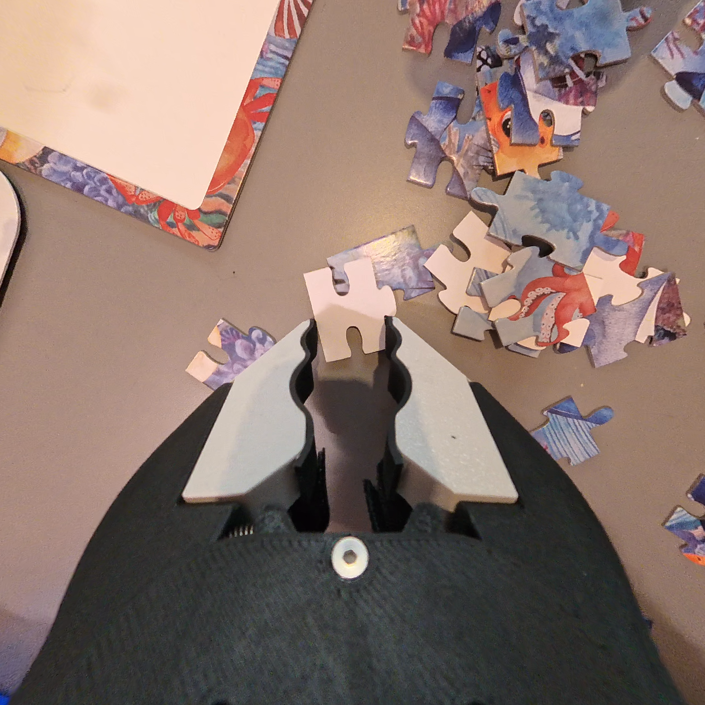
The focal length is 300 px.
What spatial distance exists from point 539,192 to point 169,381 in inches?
8.32

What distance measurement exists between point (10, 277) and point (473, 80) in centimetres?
25.6

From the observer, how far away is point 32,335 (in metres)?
0.157

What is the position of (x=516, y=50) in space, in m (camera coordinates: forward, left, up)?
(0.139, -0.077, 0.142)

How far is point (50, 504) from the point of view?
0.164 meters

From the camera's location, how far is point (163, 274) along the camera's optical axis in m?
0.154

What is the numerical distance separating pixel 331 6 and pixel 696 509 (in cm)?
31.6

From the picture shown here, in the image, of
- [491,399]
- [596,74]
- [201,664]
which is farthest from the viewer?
[596,74]

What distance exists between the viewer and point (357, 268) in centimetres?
15.1

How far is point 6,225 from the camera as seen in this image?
149 millimetres

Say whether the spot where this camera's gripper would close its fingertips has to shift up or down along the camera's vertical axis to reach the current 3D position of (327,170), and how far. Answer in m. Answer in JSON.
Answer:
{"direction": "up", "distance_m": 0.076}

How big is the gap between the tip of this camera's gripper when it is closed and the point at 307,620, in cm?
12.2

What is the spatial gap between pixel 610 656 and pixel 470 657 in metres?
0.020

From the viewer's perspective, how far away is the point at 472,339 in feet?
0.503

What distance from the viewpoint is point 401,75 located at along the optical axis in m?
0.144

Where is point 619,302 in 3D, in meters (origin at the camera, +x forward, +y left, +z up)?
(0.148, -0.134, 0.025)

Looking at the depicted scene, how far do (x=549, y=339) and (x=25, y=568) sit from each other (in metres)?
0.312

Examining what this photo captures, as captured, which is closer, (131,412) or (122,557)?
(122,557)

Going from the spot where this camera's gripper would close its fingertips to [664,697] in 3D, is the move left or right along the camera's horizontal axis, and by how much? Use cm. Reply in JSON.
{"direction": "right", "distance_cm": 4.1}

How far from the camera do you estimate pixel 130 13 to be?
14.3 centimetres

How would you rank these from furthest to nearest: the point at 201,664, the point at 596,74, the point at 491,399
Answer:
the point at 596,74
the point at 491,399
the point at 201,664

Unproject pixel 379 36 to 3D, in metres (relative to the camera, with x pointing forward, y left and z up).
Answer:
(0.143, -0.013, 0.153)

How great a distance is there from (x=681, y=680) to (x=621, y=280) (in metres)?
0.224

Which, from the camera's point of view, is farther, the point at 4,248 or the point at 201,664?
the point at 4,248

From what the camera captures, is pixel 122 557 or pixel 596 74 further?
pixel 596 74

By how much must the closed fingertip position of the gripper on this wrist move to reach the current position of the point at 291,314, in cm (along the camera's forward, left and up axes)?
(0.3, 3.2, 0.5)

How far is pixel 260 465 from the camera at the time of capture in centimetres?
6.8
